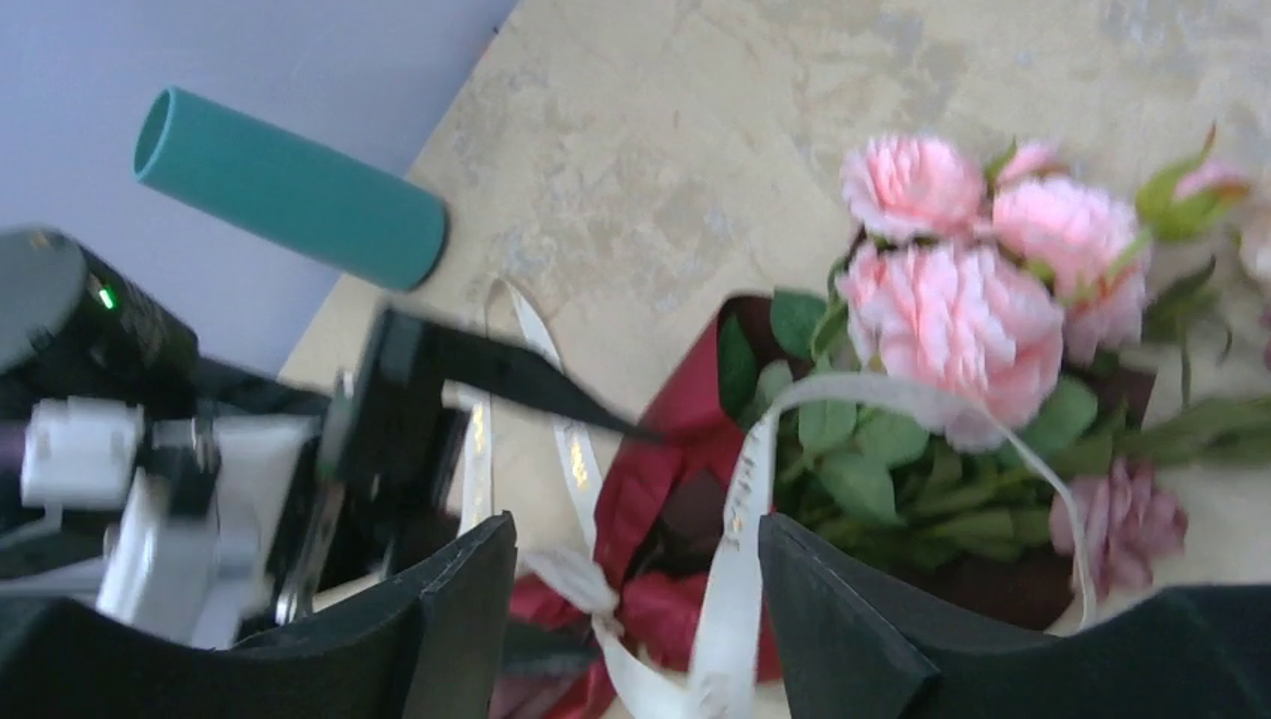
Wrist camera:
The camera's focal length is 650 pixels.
If you removed whichever of the pink bloom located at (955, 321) or the teal vase is further left in the image, which would remain?
The pink bloom

Scanning the image left to right, which of the pink bloom or the teal vase would the arm reach last?
The pink bloom

In a Cartesian frame with y pointing up over the image, would subtracting the y of the teal vase from the y of the pink bloom give a negative or positive number?
Negative

If rows were numbered upward starting from the bottom edge, which of the teal vase or the pink bloom would be in a lower-numbered row?
The pink bloom

With one ping from a sonar on the camera, would it pick up the echo off the pink bloom before the one off the teal vase?
Yes

A rope from the camera is just long enough to reach the teal vase. Would it reach the pink bloom too?
Yes

